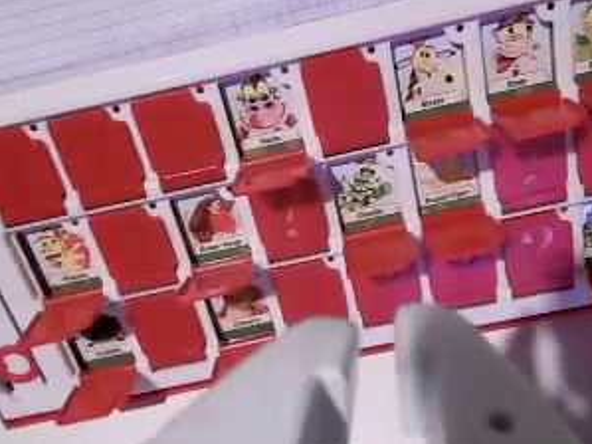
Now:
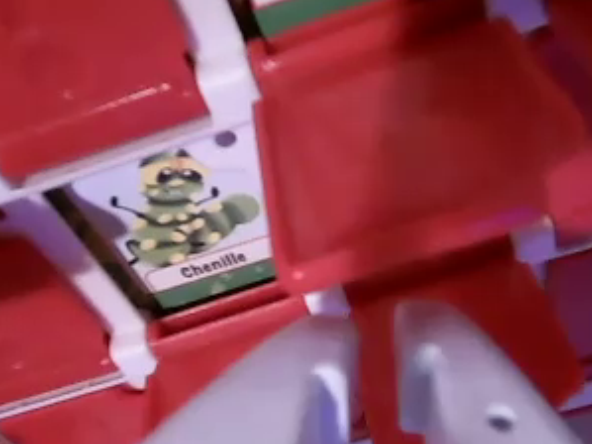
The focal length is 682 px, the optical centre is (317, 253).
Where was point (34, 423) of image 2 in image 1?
[286, 273]
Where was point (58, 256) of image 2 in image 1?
[323, 191]
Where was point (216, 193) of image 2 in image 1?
[378, 180]
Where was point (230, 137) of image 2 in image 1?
[391, 152]
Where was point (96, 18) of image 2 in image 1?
[364, 108]
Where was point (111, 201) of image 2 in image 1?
[342, 177]
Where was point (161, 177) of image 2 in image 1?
[361, 170]
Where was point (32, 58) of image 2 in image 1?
[344, 117]
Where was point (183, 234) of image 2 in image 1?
[362, 196]
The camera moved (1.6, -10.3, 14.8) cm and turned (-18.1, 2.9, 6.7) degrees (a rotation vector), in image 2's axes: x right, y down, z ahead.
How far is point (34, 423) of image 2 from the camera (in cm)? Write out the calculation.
In image 1: (286, 273)
Lens distortion: small
Corrected for the turn = (286, 273) rotated by (18.1, -2.9, -6.7) degrees = (239, 58)
Disparity in y = 58 - 423 = -365 px
Pixels from centre = 58 - 253 = -195 px
Depth = (focal length * move down - pixels from centre * move ahead) / disparity = (682 * (-10.3) - (-195) * 14.8) / (-365) = (-7024.6 - (-2886)) / (-365) = -4138.6 / (-365) = 11.3 cm
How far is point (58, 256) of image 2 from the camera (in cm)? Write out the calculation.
In image 1: (323, 191)
Lens distortion: small
Corrected for the turn = (323, 191) rotated by (18.1, -2.9, -6.7) degrees = (266, -39)
Disparity in y = -39 - 256 = -295 px
Pixels from centre = -39 - 253 = -292 px
Depth = (focal length * move down - pixels from centre * move ahead) / disparity = (682 * (-10.3) - (-292) * 14.8) / (-295) = (-7024.6 - (-4321.6)) / (-295) = -2703 / (-295) = 9.2 cm
